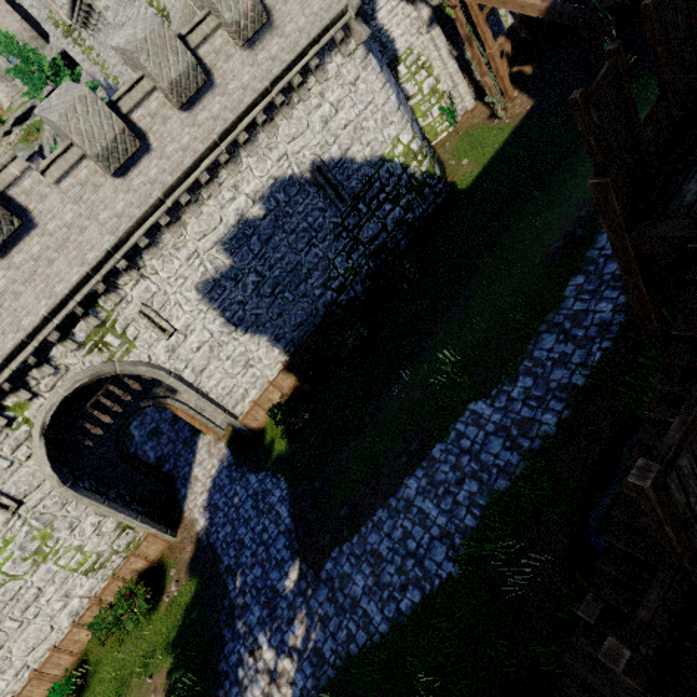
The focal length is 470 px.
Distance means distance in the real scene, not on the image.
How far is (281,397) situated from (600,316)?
11614 mm

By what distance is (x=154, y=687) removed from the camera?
46.6ft

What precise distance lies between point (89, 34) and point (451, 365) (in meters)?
32.0

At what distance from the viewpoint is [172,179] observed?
16.1 m

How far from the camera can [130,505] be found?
744 inches

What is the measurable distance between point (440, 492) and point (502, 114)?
20471 millimetres

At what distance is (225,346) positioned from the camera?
727 inches

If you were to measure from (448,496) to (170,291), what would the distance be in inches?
466

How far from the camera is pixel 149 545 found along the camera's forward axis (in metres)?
18.2

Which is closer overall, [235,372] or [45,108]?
[45,108]

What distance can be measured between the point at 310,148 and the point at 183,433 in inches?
573

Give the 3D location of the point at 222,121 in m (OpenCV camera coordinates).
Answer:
(-4.11, -7.44, 16.61)

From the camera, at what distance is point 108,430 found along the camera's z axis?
1923 centimetres

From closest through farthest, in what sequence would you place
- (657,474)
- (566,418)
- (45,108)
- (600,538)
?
(657,474), (600,538), (566,418), (45,108)

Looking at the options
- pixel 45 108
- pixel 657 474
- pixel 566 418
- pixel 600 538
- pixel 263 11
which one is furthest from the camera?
pixel 263 11

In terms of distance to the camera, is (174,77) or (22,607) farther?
(22,607)

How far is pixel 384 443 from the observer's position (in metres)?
13.9

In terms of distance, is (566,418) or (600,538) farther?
(566,418)

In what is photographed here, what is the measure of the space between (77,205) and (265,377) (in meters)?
8.47

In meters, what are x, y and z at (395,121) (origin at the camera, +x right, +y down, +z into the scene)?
(2.04, -9.50, 20.66)

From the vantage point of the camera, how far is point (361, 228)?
2073 cm

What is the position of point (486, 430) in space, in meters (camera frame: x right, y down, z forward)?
(3.40, 2.03, 11.24)

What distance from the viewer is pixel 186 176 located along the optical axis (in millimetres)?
16408
